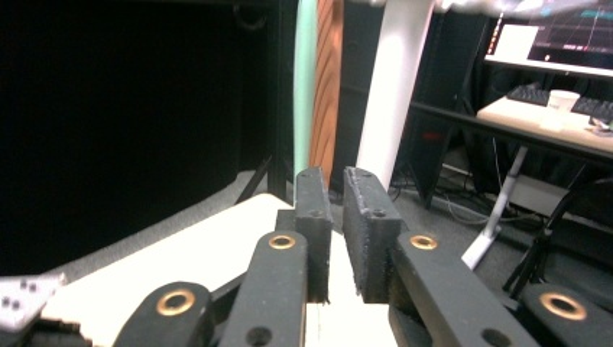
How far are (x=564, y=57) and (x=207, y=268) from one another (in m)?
1.453

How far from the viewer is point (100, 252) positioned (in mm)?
1274

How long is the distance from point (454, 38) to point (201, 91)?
4.050ft

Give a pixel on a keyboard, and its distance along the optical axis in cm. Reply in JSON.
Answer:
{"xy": [532, 94], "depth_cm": 125.6}

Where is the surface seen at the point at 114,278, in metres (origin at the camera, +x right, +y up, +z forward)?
(-0.308, -0.170, 0.503)

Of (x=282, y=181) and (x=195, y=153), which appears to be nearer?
(x=195, y=153)

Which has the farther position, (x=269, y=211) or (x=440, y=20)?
(x=440, y=20)

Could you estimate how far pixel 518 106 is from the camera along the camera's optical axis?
3.877 feet

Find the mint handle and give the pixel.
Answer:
(307,87)

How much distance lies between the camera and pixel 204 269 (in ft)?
1.738

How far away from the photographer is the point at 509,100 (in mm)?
1252

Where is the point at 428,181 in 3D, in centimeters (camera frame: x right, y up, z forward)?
(69.0, -4.7, 176.6)

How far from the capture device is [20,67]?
0.881m

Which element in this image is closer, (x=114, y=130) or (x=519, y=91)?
(x=114, y=130)

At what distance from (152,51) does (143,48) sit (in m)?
0.032

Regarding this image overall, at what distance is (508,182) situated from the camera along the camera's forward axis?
4.667 feet

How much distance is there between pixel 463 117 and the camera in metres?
0.978

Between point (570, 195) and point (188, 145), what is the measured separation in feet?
4.433

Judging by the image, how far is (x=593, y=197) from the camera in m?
0.739
